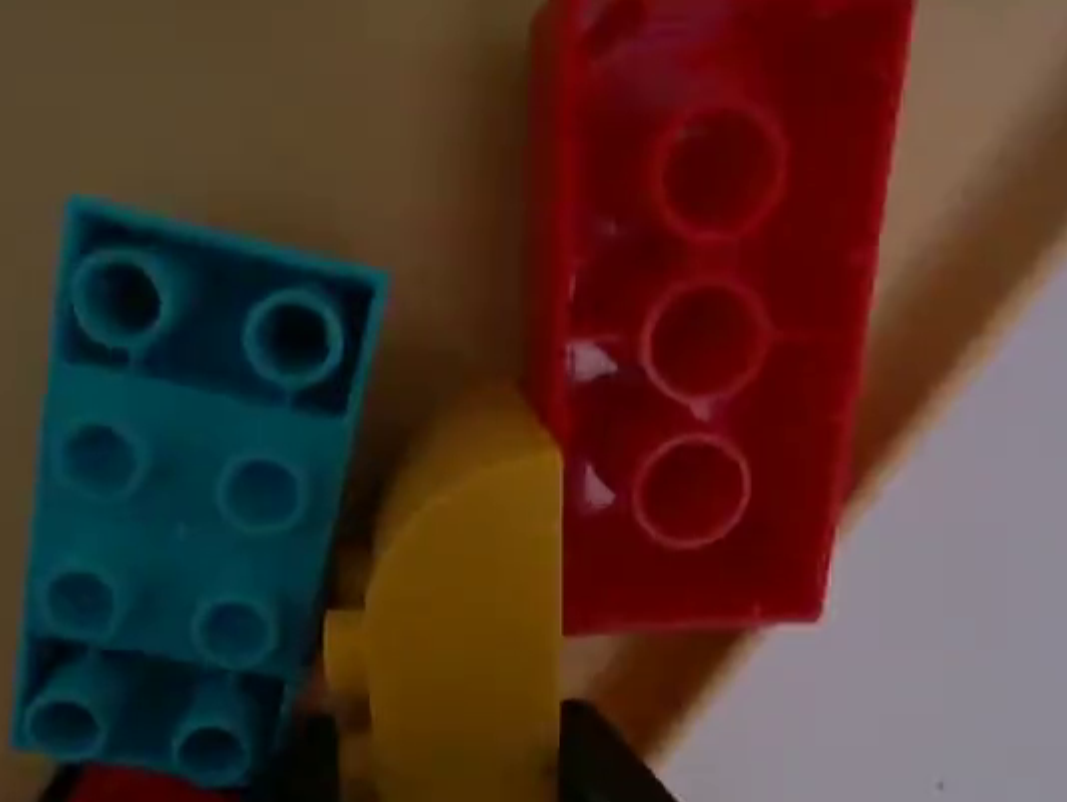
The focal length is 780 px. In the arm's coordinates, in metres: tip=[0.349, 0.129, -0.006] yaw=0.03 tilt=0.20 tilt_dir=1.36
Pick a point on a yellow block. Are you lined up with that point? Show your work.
Yellow block: at (472, 657)
Going straight down, the gripper lands at: (452, 748)
Error right in the image: about 0.002 m
Error up in the image: about 0.019 m
Image right, in the arm's axes = (cos(yaw), sin(yaw)) = (cos(0.03), sin(0.03)) = (1.000, 0.030)
Image up, in the arm's axes = (-sin(yaw), cos(yaw)) = (-0.030, 1.000)
Move = error right * image right + error up * image up = 0.002 * (1.000, 0.030) + 0.019 * (-0.030, 1.000) = (0.001, 0.019) m
Goal = tip + move = (0.349, 0.129) + (0.001, 0.019) = (0.350, 0.148) m
Length of the move = sqrt(0.001^2 + 0.019^2) = 0.019 m
Lined up (within 0.02 m)? 0.019 < 0.02, so yes
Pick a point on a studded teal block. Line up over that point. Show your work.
Studded teal block: at (192, 479)
Going straight down, the gripper lands at: (452, 748)
Error right in the image: about -0.027 m
Error up in the image: about 0.035 m
Image right, in the arm's axes = (cos(yaw), sin(yaw)) = (cos(0.03), sin(0.03)) = (1.000, 0.030)
Image up, in the arm's axes = (-sin(yaw), cos(yaw)) = (-0.030, 1.000)
Move = error right * image right + error up * image up = -0.027 * (1.000, 0.030) + 0.035 * (-0.030, 1.000) = (-0.028, 0.034) m
Goal = tip + move = (0.349, 0.129) + (-0.028, 0.034) = (0.321, 0.163) m
Length of the move = sqrt((-0.028)^2 + 0.034^2) = 0.044 m
Lined up to begin with (within 0.02 m)? 0.044 >= 0.02, so no
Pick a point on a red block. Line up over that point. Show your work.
Red block: at (712, 319)
Going straight down, the gripper lands at: (452, 748)
Error right in the image: about 0.028 m
Error up in the image: about 0.051 m
Image right, in the arm's axes = (cos(yaw), sin(yaw)) = (cos(0.03), sin(0.03)) = (1.000, 0.030)
Image up, in the arm's axes = (-sin(yaw), cos(yaw)) = (-0.030, 1.000)
Move = error right * image right + error up * image up = 0.028 * (1.000, 0.030) + 0.051 * (-0.030, 1.000) = (0.026, 0.052) m
Goal = tip + move = (0.349, 0.129) + (0.026, 0.052) = (0.375, 0.181) m
Length of the move = sqrt(0.026^2 + 0.052^2) = 0.058 m
Lined up to begin with (within 0.02 m)? 0.058 >= 0.02, so no
